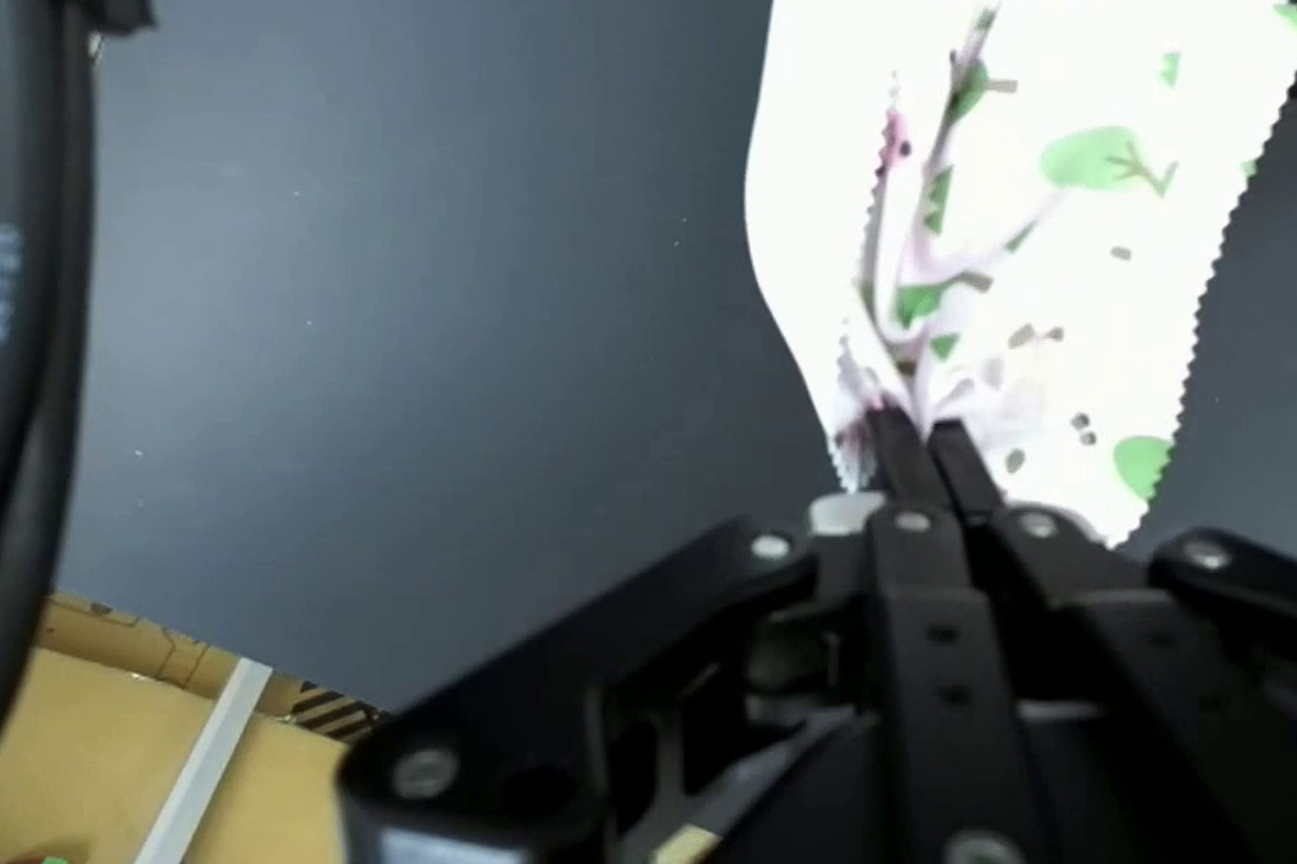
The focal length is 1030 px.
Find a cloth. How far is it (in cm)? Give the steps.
Position in the image: (1036, 44)
Edges: (758, 114), (1229, 211)
Span in the image = √((1229 - 758)² + (211 - 114)²) = 481 px
Physical span ≈ 7.8 cm
Distance = focal length × physical span / span in the image = 1030 × 7.8 / 481 = 16.7 cm
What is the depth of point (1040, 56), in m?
0.158
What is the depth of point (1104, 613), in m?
0.102
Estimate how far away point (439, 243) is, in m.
0.447
